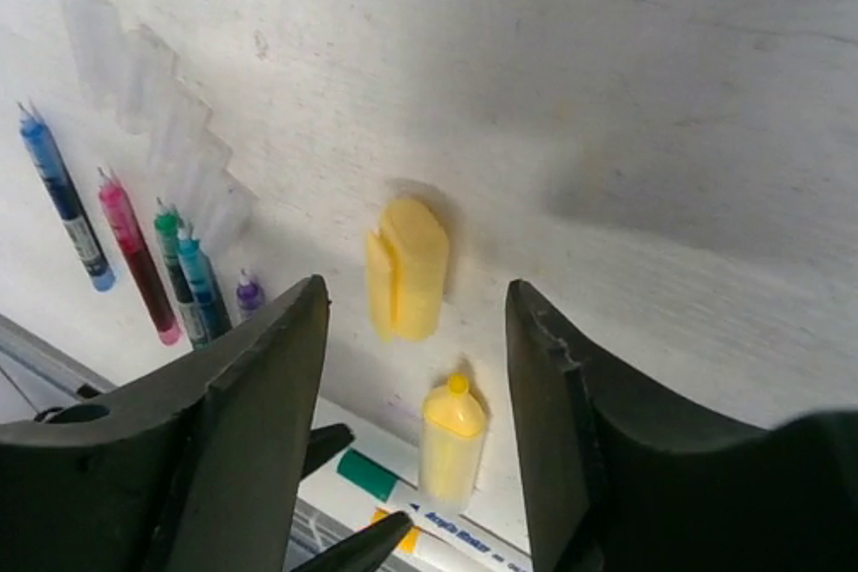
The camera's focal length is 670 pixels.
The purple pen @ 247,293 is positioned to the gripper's left.
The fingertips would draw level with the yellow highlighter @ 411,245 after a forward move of 0.024 m.
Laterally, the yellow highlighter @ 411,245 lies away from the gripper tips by 0.002 m left.
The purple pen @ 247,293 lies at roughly 0.264 m from the camera.
